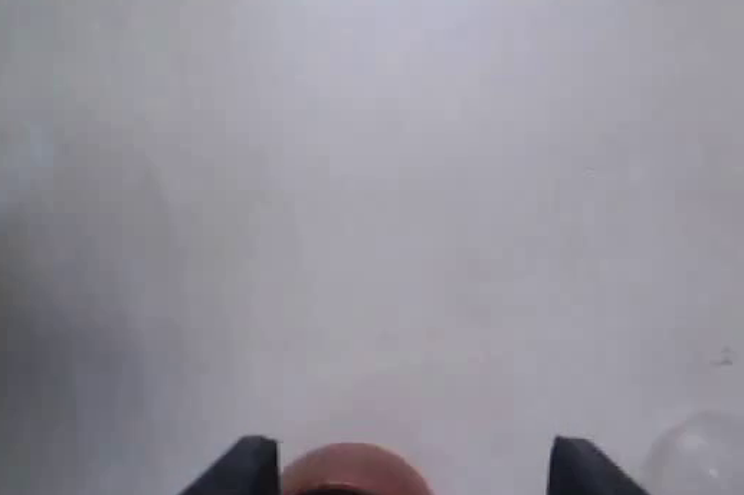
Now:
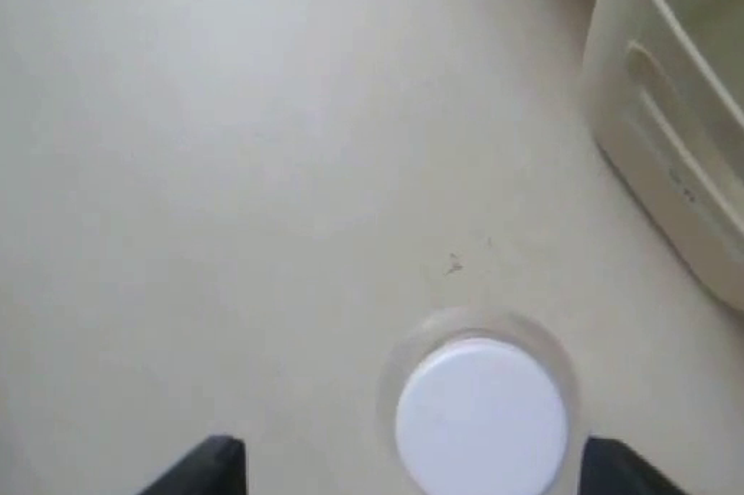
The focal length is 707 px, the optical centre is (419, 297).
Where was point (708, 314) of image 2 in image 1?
out of view
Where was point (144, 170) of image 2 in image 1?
[457, 144]
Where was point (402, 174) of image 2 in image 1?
[708, 247]
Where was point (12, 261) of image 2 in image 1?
[294, 179]
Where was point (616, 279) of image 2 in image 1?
out of view
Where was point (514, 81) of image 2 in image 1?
out of view
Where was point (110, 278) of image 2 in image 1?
[385, 234]
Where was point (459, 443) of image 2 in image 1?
out of view
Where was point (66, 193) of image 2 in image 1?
[372, 135]
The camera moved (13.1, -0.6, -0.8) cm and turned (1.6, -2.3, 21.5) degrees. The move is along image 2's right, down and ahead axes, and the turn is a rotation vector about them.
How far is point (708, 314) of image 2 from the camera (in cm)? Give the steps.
Match in image 1: out of view, so can't triangulate
Estimated depth ≈ 29.9 cm
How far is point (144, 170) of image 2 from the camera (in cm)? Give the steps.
Match in image 1: (457, 144)
Lens distortion: small
Without the rotation = (457, 144) rotated by (-1.6, 2.3, -21.5) degrees = (430, 155)
Shift in x = 430 − 144 = 286 px
Pixels from centre = 430 − 419 = 11 px
Depth = (focal length × move right − pixels from centre × move ahead) / shift = (707 × 13.1 − 11 × (-0.8)) / 286 = (9261.7 − (-8.8)) / 286 = 9270.5 / 286 = 32.4 cm
